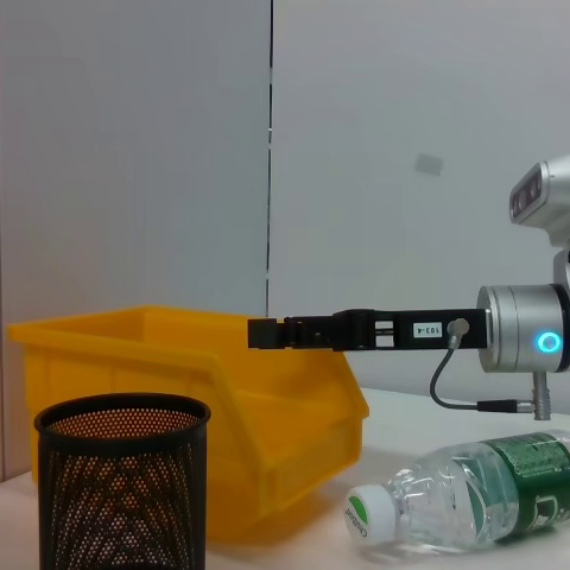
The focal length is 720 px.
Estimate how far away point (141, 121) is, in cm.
65.7
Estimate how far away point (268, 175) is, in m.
0.881
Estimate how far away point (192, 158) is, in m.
0.734
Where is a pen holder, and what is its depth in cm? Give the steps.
Position in the image: (122, 482)
Endpoints: (37, 480), (206, 480)
Size in the image = 206 − 37 = 169 px
Physical size ≈ 7.7 cm
Distance from the camera = focal length × physical size / size in the image = 720 × 7.7 / 169 = 32.8 cm
